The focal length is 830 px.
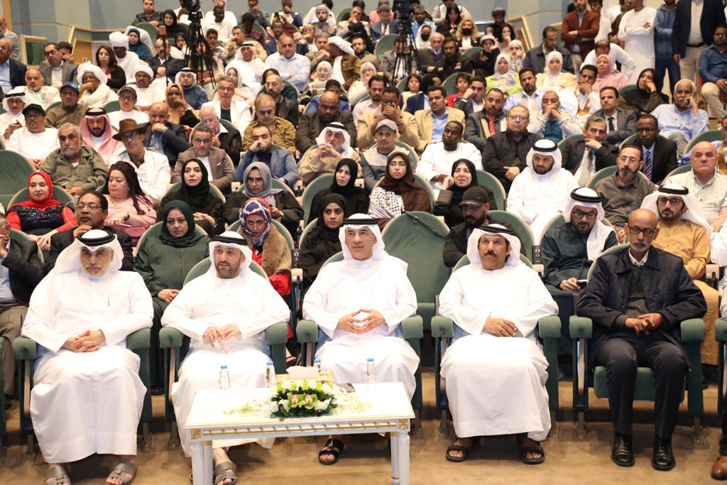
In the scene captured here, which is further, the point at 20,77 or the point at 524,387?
the point at 20,77

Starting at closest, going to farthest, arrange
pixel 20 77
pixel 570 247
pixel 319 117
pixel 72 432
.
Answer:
pixel 72 432, pixel 570 247, pixel 319 117, pixel 20 77

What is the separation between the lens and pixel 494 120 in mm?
8508

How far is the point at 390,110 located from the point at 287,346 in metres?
2.88

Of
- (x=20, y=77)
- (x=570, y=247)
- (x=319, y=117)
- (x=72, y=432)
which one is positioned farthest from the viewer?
(x=20, y=77)

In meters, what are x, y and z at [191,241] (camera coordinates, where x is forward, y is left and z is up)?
(5.51, 1.15, 0.01)

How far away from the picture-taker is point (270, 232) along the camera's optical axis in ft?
18.4

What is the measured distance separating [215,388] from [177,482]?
528mm

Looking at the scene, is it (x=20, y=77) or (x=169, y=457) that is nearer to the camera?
(x=169, y=457)

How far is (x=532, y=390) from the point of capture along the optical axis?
4.50 m

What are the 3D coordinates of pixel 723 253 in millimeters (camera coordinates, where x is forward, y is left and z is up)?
(5164, -2247, -66)

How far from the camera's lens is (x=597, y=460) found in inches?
174

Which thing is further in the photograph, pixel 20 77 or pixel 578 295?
pixel 20 77

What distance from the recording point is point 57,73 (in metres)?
11.0

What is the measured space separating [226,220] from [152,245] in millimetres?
894

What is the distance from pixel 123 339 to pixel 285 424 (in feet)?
4.81

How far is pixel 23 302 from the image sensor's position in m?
5.17

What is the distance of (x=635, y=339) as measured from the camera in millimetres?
4625

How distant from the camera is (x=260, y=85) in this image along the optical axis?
421 inches

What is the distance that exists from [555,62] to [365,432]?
7.79 m

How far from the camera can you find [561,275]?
554cm

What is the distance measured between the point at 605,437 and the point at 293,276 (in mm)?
2142

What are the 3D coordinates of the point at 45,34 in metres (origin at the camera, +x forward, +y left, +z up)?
(14.52, 5.57, 3.65)
